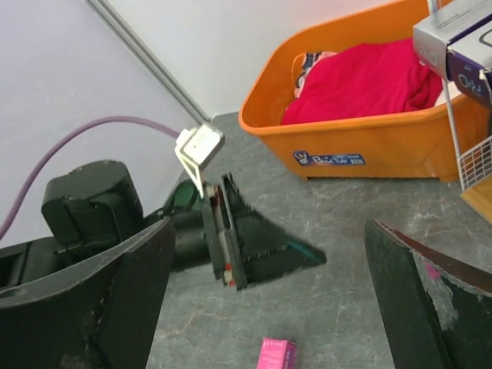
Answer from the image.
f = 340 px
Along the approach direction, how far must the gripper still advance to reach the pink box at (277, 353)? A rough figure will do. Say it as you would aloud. three centimetres
